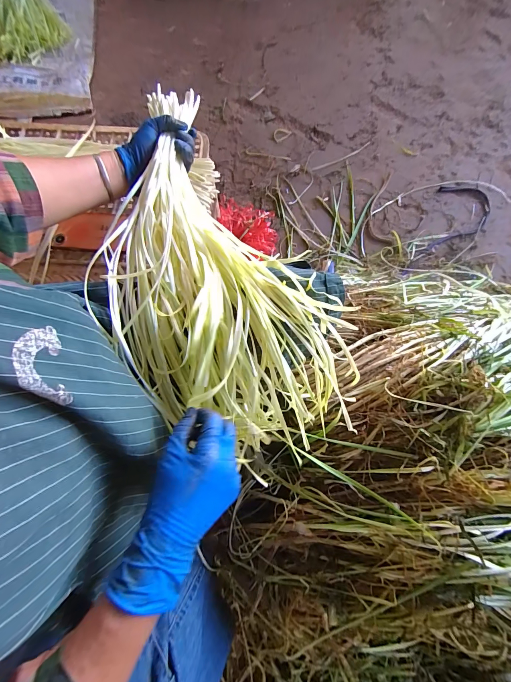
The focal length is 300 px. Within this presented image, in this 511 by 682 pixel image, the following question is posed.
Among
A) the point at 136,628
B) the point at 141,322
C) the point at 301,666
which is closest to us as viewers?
the point at 136,628

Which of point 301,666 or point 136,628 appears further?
point 301,666

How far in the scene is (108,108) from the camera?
0.983 meters

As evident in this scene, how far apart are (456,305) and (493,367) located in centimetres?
16.6

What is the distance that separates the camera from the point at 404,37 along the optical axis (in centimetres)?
105.5

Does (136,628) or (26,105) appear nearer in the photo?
(136,628)

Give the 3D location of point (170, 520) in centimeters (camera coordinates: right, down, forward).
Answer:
(-6.9, 14.7, 24.7)

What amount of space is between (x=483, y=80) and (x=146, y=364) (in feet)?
4.713

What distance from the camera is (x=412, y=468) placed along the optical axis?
0.417 meters

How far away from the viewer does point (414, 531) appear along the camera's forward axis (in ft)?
1.334

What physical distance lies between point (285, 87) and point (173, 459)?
48.79 inches

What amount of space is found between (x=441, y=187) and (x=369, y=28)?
74.0 centimetres

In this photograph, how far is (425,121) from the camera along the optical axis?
0.960m

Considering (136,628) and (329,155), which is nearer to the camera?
(136,628)

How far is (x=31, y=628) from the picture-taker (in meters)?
0.197

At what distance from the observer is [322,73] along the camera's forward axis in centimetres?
103.9

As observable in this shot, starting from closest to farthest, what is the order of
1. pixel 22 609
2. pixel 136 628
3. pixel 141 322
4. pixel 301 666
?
pixel 22 609
pixel 136 628
pixel 141 322
pixel 301 666

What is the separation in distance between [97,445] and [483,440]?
0.493m

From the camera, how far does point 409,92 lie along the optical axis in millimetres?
994

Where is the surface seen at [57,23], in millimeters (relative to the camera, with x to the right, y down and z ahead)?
(-689, -1102, 1016)

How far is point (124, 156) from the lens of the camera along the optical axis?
0.419 metres

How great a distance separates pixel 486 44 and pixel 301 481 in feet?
5.262

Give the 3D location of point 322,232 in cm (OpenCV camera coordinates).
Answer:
(19.4, -31.3, 85.6)
